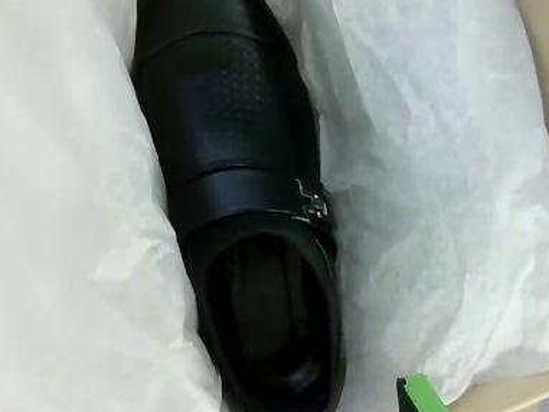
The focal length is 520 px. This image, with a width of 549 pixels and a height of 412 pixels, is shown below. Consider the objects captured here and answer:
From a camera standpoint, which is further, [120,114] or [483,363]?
[483,363]

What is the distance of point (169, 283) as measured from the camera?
0.198 metres

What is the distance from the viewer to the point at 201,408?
21.1cm

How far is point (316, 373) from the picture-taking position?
22.8 cm

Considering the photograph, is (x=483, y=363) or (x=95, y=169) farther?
(x=483, y=363)

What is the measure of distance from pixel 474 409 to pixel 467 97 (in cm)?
15.6

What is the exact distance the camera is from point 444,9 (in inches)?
8.31

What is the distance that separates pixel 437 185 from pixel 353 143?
4.2 cm

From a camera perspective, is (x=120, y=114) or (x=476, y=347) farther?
(x=476, y=347)

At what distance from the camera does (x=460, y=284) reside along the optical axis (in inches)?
8.85

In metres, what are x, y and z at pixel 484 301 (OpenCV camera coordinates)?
(0.099, 0.042, 0.228)

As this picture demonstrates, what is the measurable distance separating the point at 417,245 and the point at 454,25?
0.328 feet

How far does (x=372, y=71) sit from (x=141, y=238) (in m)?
0.119

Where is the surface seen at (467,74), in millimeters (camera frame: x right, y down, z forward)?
(85, -59, 216)

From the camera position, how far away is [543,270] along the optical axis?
0.236m

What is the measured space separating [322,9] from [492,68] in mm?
79

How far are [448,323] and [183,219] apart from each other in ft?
0.416

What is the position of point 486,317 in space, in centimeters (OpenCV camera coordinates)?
(10.1, 5.0, 23.0)

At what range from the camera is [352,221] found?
0.794 feet

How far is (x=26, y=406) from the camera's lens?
21.1cm

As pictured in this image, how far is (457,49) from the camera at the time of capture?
0.214m
